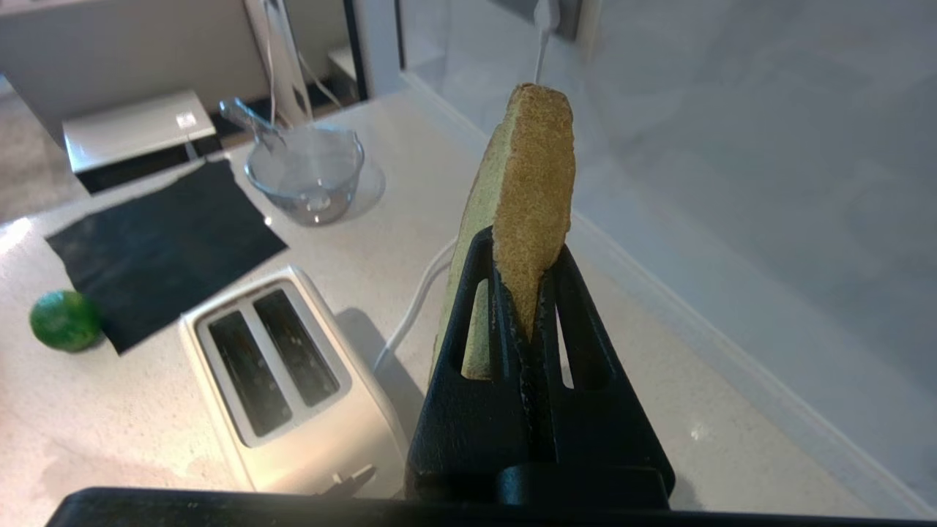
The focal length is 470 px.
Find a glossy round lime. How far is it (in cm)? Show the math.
Pixel: (64, 319)
Endpoints: (56, 291), (74, 353)
Size in the image = sqrt((74 - 56)**2 + (353 - 291)**2) = 65 px
True size ~ 8.0 cm
Distance from the camera = focal length * true size / size in the image = 470 * 8.0 / 65 = 57.8 cm
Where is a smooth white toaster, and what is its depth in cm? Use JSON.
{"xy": [281, 381], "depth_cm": 40.5}
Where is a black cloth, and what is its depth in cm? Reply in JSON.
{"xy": [161, 245], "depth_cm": 71.4}
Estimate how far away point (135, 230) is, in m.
0.732
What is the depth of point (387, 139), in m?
0.899
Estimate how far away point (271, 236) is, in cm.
73.2
